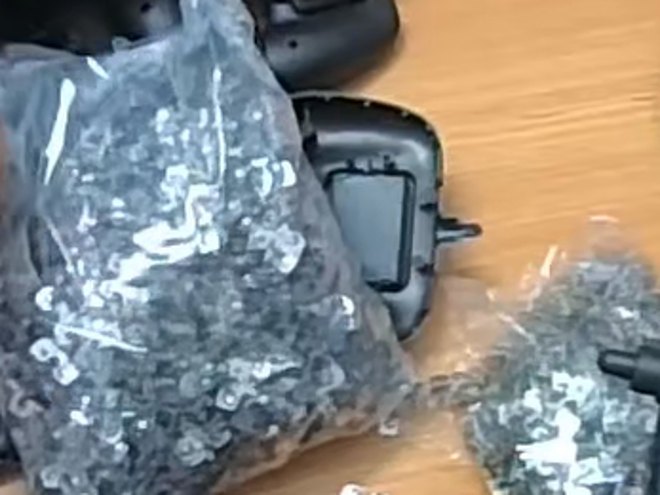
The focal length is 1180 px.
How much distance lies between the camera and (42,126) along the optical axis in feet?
1.59

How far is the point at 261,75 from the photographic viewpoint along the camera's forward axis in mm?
493

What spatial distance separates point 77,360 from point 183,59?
136 mm

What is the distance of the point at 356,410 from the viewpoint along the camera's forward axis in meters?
0.53

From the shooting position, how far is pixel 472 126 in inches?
24.89

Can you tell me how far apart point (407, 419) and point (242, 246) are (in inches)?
5.55

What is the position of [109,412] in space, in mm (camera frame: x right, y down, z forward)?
(-90, 67, 475)

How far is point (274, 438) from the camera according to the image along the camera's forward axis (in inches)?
19.85

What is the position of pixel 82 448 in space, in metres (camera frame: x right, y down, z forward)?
(-0.102, 0.083, 0.481)

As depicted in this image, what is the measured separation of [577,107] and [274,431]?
25.7 cm

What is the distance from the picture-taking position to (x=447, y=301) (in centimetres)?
56.3

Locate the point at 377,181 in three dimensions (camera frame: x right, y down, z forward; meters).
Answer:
(0.023, -0.031, 0.580)

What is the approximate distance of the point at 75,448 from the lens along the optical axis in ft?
1.58

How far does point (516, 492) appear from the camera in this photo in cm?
52.8

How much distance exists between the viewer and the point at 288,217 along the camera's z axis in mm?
487

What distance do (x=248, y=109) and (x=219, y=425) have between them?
0.13m
